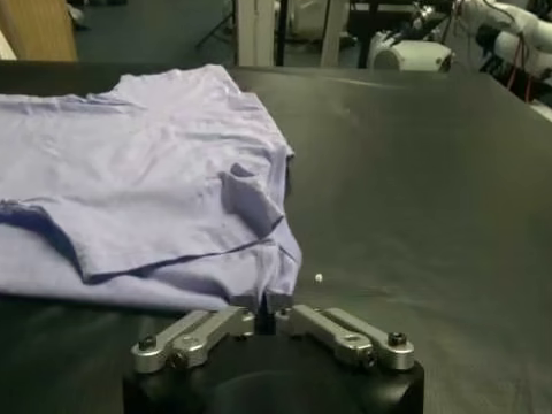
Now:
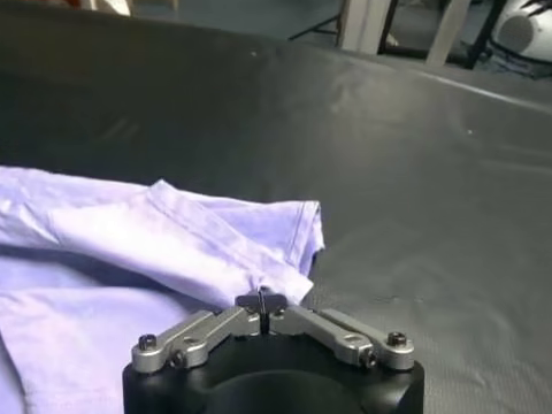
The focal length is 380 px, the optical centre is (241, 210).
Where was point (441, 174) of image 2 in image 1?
[329, 143]
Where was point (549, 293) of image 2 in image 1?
[434, 215]
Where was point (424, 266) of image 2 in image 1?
[326, 214]
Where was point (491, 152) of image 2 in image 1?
[368, 122]
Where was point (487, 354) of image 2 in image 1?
[392, 271]
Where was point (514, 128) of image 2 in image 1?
[384, 103]
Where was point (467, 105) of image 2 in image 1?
[342, 92]
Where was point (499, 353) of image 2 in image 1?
[403, 268]
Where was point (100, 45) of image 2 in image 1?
out of view
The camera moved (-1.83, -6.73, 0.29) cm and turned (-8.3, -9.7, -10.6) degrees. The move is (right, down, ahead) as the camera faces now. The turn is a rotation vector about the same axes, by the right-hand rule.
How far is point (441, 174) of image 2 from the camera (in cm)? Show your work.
Match in image 1: (329, 143)
Lens distortion: small
Without the rotation = (329, 143) rotated by (8.3, 9.7, 10.6) degrees = (422, 104)
Disparity in y = 104 - 174 = -70 px
Pixels from centre = 104 - 210 = -106 px
Depth = (focal length · move down - pixels from centre · move ahead) / disparity = (380 · (-6.73) - (-106) · 0.29) / (-70) = (-2557.4 - (-30.74)) / (-70) = -2526.66 / (-70) = 36.1 cm
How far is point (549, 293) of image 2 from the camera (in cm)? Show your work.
Match in image 1: (434, 215)
Lens distortion: small
Without the rotation = (434, 215) rotated by (8.3, 9.7, 10.6) degrees = (524, 203)
Disparity in y = 203 - 293 = -90 px
Pixels from centre = 203 - 210 = -7 px
Depth = (focal length · move down - pixels from centre · move ahead) / disparity = (380 · (-6.73) - (-7) · 0.29) / (-90) = (-2557.4 - (-2.03)) / (-90) = -2555.37 / (-90) = 28.4 cm
